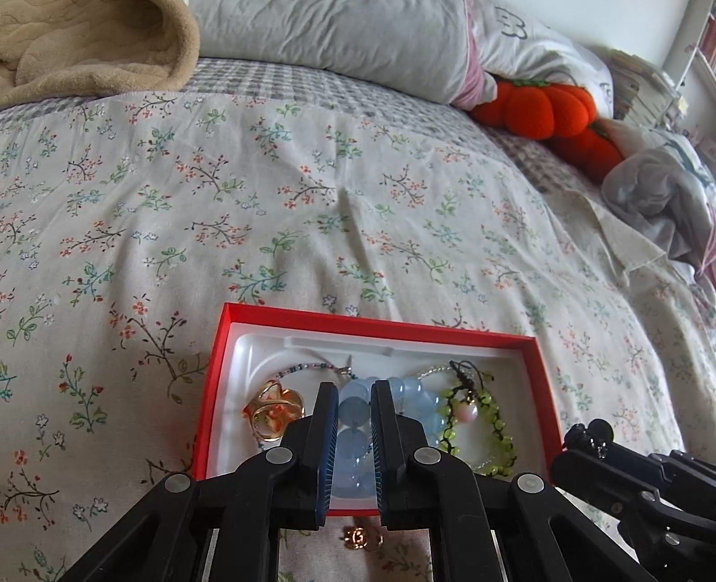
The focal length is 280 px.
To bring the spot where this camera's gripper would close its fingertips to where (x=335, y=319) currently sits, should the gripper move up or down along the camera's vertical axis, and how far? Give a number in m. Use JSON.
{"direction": "up", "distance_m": 0.026}

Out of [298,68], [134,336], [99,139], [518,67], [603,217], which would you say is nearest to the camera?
[134,336]

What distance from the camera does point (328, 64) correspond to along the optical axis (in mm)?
516

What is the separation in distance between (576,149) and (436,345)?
0.761 meters

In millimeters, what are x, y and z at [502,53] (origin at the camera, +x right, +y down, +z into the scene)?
(345, -595, 565)

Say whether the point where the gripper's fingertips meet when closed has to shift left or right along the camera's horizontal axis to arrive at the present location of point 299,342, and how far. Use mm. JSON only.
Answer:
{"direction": "left", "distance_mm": 30}

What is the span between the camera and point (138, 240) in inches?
8.37

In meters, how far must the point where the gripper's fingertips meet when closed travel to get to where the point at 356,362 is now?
0.040

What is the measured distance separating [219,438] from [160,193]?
0.853 feet

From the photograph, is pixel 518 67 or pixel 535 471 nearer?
pixel 535 471

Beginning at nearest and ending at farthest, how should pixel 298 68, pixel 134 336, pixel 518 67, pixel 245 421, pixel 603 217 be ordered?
pixel 245 421 < pixel 134 336 < pixel 603 217 < pixel 298 68 < pixel 518 67

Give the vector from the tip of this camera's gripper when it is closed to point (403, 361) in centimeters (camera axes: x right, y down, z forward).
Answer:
(2.4, -0.2, 4.4)

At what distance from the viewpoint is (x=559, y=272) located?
1.213 feet

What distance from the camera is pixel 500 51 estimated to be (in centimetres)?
56.0

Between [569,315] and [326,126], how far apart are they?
34.6cm

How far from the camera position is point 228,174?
30.3 centimetres

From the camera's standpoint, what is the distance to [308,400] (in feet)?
0.508

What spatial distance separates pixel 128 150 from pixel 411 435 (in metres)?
0.390

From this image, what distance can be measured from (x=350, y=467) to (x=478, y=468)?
72mm

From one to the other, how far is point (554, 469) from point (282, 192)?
1.037 ft

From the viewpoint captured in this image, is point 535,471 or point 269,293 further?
point 269,293

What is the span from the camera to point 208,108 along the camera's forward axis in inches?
11.66

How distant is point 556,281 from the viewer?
33.6 cm

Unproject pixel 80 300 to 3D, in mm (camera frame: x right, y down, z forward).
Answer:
(-194, -1, 168)

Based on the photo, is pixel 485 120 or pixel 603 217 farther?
pixel 485 120

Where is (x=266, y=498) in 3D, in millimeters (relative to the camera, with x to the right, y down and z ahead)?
(-21, 44, 63)

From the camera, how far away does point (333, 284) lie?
0.235 m
